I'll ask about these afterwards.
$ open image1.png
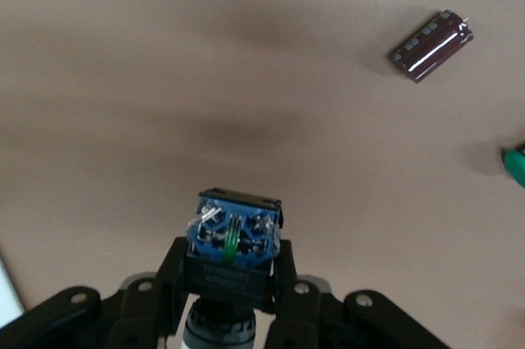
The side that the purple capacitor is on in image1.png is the right.
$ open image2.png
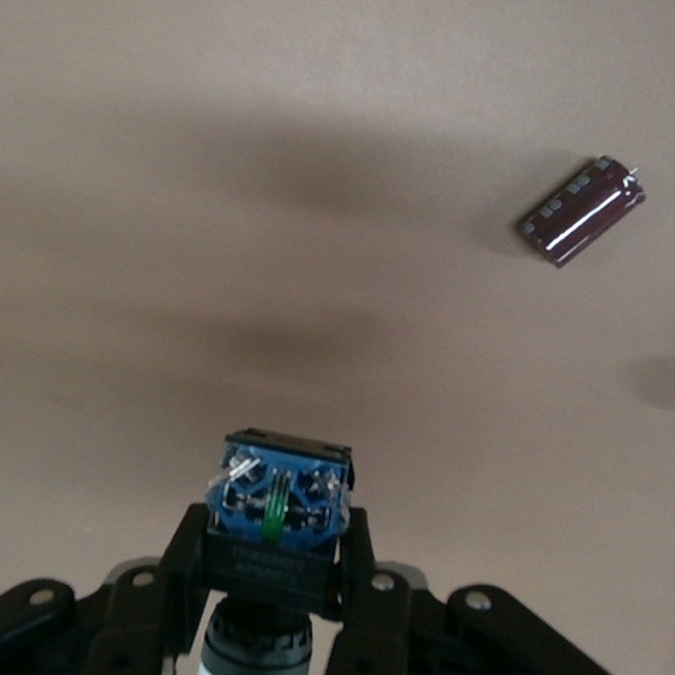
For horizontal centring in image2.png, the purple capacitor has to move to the left.
